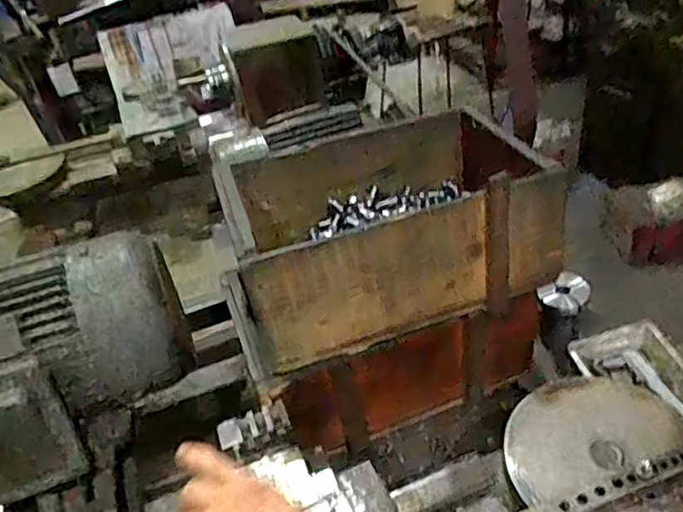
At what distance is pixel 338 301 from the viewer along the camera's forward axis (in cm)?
62.1

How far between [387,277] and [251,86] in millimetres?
775

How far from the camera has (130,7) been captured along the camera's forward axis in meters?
2.618

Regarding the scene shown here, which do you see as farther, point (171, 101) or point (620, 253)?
point (620, 253)

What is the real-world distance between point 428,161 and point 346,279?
29.4 centimetres

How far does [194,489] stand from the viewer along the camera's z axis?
0.379 metres

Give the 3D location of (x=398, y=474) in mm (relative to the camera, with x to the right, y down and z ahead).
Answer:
(71, 273, 739)

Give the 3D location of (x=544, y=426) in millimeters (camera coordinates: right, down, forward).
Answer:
(203, 170, 581)

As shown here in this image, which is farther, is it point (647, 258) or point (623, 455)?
point (647, 258)

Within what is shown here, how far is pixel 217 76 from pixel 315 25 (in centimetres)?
24.6

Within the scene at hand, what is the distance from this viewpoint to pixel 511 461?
1.832ft

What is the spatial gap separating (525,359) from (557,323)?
94 millimetres

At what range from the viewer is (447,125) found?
0.806 m

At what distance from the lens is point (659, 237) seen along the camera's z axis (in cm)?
208.8

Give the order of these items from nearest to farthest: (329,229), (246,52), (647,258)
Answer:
(329,229), (246,52), (647,258)

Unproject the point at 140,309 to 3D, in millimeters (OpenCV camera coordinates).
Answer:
(-216, 58, 666)

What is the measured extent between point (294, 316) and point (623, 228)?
1.936 metres

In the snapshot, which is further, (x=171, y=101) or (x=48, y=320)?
(x=171, y=101)

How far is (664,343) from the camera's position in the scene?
2.520 feet

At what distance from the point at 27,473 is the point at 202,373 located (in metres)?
0.336

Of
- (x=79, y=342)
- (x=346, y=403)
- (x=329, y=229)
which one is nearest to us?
(x=79, y=342)

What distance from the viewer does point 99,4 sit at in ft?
8.369

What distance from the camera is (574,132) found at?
2.543m
